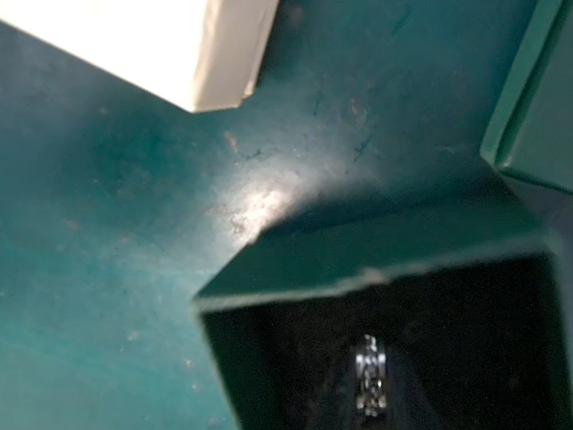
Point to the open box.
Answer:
(351, 279)

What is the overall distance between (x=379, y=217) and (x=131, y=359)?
0.10m

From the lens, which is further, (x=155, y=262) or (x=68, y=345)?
(x=68, y=345)

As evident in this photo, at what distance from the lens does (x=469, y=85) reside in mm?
84

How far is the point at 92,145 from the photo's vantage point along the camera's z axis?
0.416 feet

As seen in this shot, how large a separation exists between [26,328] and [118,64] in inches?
4.77

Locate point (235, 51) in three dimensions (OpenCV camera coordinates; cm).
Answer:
(-1.1, -3.4, 7.8)

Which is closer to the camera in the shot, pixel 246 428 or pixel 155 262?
pixel 246 428

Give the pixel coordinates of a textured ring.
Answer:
(370, 369)

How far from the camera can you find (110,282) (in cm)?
14.0

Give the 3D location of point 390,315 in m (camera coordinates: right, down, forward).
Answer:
(0.033, 0.029, 0.105)

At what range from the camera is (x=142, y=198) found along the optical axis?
0.13 m

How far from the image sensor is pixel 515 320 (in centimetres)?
9.3

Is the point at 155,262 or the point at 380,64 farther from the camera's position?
the point at 155,262

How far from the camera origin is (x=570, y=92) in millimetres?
59

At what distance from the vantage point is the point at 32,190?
13.9cm

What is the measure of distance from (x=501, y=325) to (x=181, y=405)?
4.59 inches

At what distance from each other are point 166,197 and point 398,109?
0.08 metres

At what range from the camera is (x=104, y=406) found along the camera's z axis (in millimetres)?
156
